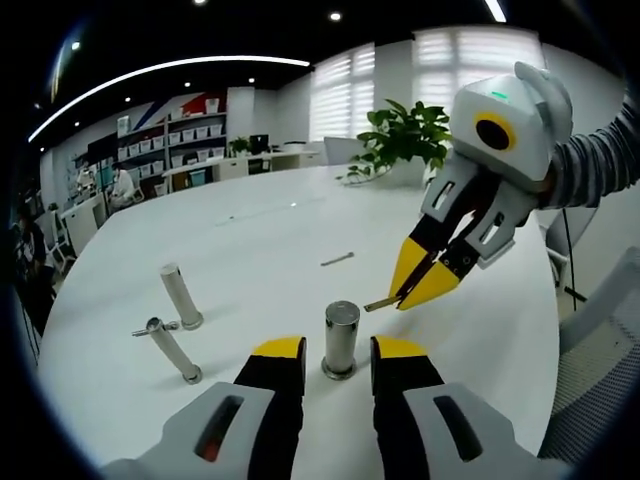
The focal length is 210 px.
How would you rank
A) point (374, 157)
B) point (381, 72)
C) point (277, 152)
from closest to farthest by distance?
point (374, 157) < point (381, 72) < point (277, 152)

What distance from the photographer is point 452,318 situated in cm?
18.5

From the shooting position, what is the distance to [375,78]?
2300 millimetres

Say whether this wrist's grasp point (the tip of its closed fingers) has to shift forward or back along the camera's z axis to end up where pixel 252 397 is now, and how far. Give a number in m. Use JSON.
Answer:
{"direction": "back", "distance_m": 0.065}

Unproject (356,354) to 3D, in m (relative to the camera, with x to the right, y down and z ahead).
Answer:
(0.019, 0.089, 0.155)

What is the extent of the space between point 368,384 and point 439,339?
80 millimetres

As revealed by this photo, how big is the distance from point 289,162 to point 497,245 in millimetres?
3384

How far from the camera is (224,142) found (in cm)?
389.7

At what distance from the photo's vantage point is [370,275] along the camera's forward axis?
0.835 ft

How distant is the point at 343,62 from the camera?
262.4 centimetres

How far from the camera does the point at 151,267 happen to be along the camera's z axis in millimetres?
240

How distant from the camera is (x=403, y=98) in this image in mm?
2123

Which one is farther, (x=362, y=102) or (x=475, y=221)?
(x=362, y=102)

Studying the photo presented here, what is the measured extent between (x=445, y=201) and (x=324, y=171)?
0.983 m

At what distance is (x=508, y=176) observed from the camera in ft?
0.333

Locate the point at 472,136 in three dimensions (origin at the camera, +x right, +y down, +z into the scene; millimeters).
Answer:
(85, -67, 97)

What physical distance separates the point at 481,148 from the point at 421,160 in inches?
27.19

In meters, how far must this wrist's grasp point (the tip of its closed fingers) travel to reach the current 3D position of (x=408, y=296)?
0.058

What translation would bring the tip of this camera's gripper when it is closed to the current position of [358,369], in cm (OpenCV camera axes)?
(1.6, 3.7, 2.6)

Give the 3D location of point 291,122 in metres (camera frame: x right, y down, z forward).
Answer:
(-0.953, -2.764, 4.170)

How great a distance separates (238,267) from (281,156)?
11.185 feet

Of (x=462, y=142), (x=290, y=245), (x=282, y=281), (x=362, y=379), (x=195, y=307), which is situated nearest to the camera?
(x=462, y=142)

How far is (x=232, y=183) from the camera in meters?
0.794

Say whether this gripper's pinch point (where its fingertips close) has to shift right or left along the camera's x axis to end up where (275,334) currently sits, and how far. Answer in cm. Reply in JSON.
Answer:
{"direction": "left", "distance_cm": 5.5}

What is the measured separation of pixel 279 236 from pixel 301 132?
437.6cm

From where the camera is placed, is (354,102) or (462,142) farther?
(354,102)

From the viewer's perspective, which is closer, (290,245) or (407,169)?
(290,245)
